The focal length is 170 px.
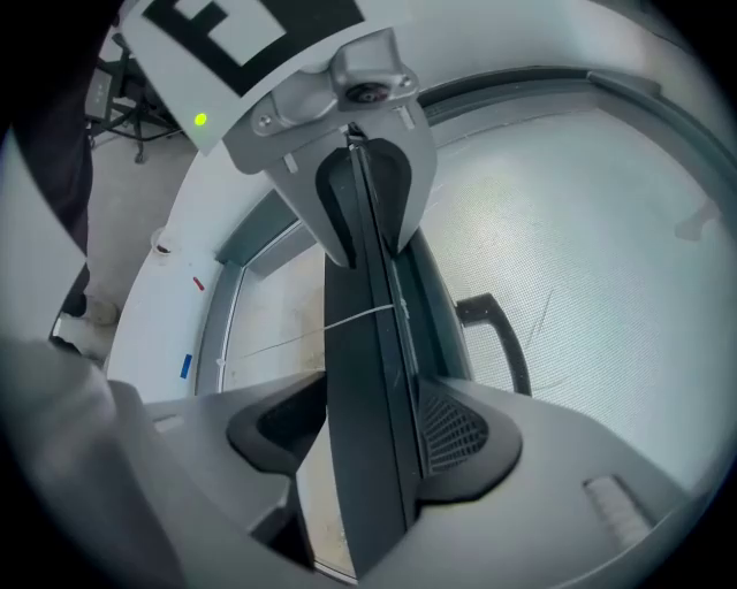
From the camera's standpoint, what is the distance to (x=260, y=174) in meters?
0.428

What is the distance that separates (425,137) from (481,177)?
0.217 metres

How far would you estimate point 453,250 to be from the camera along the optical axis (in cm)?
21.1

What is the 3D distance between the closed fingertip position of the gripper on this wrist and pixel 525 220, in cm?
25.9

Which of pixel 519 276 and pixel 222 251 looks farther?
pixel 222 251

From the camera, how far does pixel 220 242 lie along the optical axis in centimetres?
59.1

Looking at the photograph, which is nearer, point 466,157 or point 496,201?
point 496,201

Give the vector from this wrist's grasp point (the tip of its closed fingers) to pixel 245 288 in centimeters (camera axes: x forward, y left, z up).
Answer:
(48.0, 49.2, 6.0)

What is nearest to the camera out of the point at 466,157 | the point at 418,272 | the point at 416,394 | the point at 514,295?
the point at 416,394

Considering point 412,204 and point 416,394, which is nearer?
point 416,394

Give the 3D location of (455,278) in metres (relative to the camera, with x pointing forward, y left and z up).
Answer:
(0.197, -0.097, 0.013)

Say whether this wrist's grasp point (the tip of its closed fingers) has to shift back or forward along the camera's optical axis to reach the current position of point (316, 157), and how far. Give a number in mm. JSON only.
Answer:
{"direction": "back", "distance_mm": 24}

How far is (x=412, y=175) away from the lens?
0.106m

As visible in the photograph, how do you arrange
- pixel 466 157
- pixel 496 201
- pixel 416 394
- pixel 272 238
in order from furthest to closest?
pixel 272 238
pixel 466 157
pixel 496 201
pixel 416 394

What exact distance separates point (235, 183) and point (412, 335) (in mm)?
689

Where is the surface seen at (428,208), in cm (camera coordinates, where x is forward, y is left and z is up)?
(25.4, -8.7, 12.9)

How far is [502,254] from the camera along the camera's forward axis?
0.177 meters

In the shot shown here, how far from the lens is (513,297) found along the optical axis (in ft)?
0.516

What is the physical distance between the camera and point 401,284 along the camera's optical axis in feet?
0.386

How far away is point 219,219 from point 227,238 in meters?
0.095

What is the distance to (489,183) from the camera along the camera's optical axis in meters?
0.217

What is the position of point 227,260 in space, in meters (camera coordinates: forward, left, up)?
(0.627, 0.647, 0.130)

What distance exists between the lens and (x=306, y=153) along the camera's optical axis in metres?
0.080

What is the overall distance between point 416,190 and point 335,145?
63mm

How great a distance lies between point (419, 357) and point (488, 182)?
287 mm

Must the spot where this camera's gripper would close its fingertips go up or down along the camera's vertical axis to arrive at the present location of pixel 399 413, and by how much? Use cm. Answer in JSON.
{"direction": "down", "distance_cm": 2.4}

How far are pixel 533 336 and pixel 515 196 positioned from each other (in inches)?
7.72
